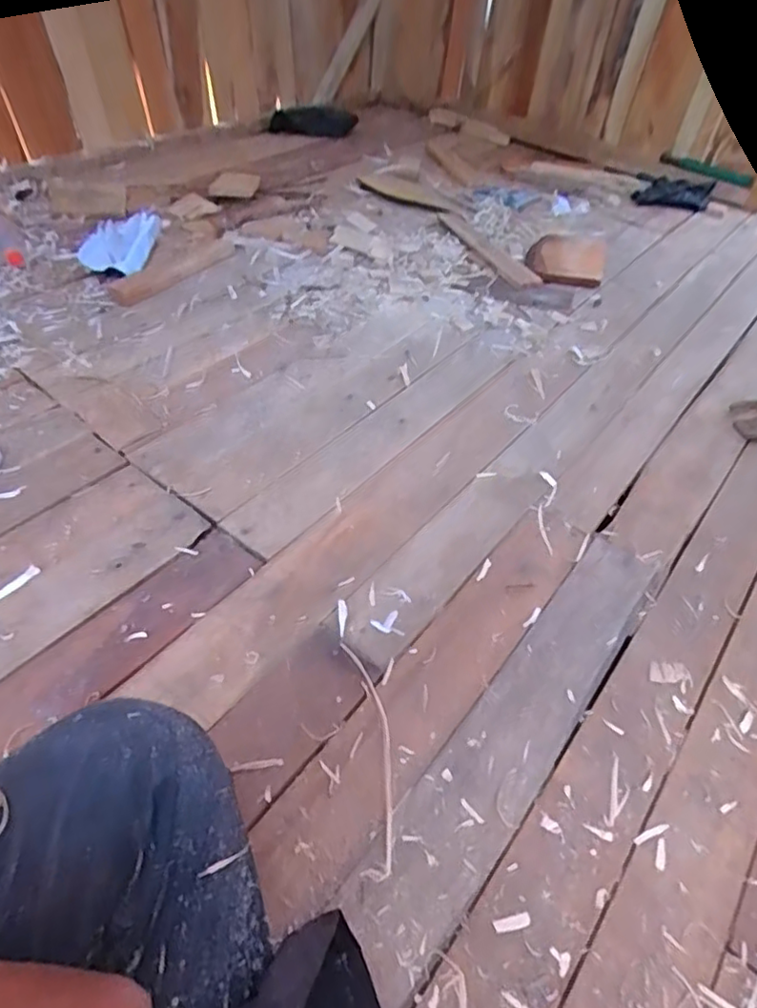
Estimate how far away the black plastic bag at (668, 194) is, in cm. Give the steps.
Endpoints: (633, 191), (709, 200)
True size ≈ 20.2 cm
Apparent size = √((709 − 633)² + (200 − 191)²) = 77 px
Focal length ≈ 610 px
Depth = focal length × true size ÷ apparent size = 610 × 20.2 ÷ 77 = 160.0 cm
